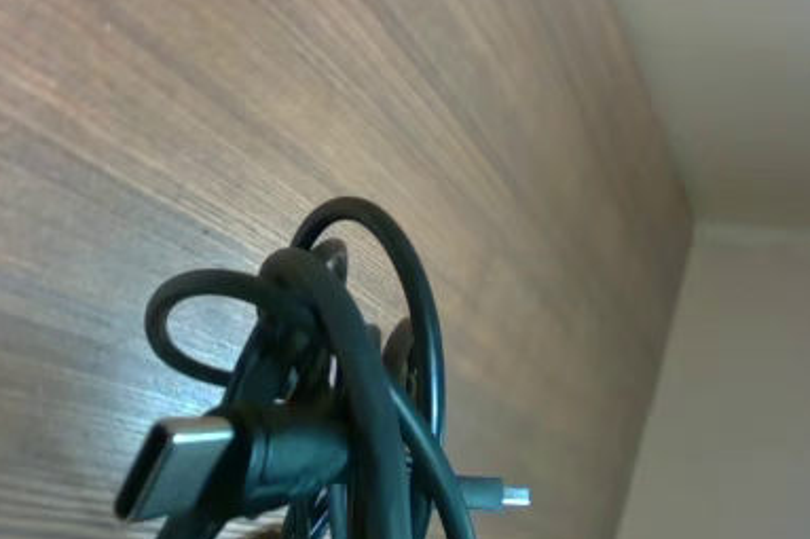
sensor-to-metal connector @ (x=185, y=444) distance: 8 centimeters
